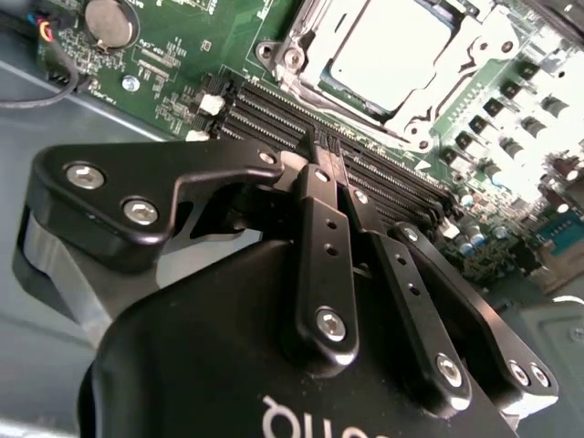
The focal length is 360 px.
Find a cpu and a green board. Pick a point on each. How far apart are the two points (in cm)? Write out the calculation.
Cpu: pixel (390, 52), depth ≈ 16.1 cm
Green board: pixel (182, 45), depth ≈ 17.0 cm
Difference across the image ≈ 9.6 cm
Depth difference = 17.0 - 16.1 = 0.9 cm
Distance = √(difference across the image² + depth difference²) = √(9.6² + 0.9²) = 9.6 cm
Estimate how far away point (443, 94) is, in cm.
17.4
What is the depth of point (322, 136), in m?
0.162
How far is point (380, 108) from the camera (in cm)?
17.9
